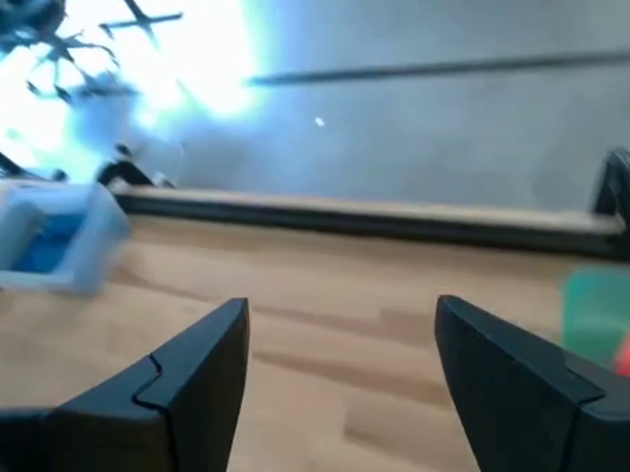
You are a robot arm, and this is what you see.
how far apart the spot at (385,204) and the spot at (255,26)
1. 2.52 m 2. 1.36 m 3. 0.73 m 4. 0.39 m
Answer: 1
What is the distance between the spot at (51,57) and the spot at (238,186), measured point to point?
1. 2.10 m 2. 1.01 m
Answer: 1
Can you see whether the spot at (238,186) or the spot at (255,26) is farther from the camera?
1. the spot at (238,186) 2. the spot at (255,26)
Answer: 2
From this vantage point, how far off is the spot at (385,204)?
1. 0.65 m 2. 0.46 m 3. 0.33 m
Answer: 2
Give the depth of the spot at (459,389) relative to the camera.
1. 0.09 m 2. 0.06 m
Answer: 1
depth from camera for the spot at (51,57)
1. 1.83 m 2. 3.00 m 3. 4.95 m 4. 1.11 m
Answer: 2
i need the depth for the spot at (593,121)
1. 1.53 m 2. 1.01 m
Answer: 1
